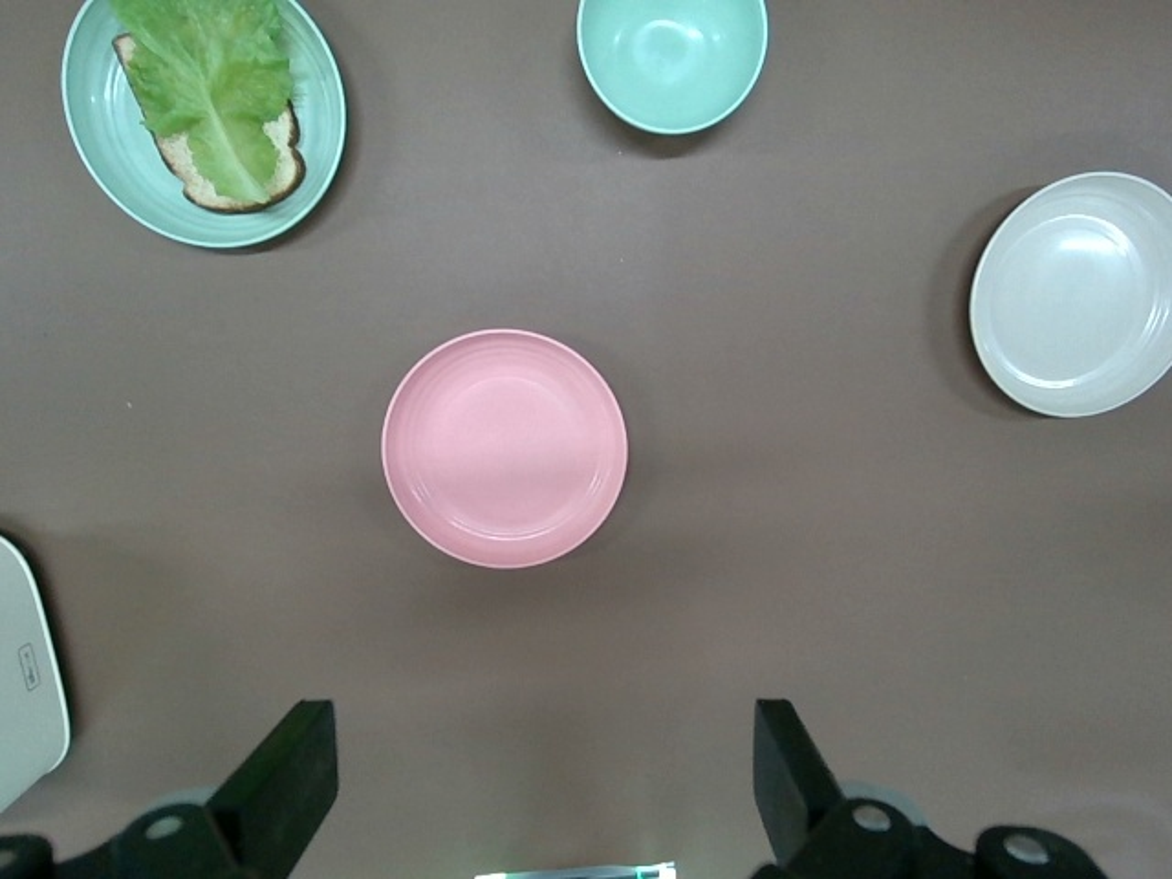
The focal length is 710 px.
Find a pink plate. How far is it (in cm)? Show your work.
Location: (502, 431)
Opposite edges: (383, 448), (627, 448)
Size in the image = 627 - 383 = 244 px
Actual size: about 19.7 cm
Depth = focal length * actual size / size in the image = 710 * 19.7 / 244 = 57.3 cm
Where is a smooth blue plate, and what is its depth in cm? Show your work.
Location: (672, 65)
Opposite edges: (585, 66), (760, 66)
Size in the image = 760 - 585 = 175 px
Actual size: about 12.6 cm
Depth = focal length * actual size / size in the image = 710 * 12.6 / 175 = 51.1 cm
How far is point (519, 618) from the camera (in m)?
0.632
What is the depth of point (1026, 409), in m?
0.614
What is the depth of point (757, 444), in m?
0.610
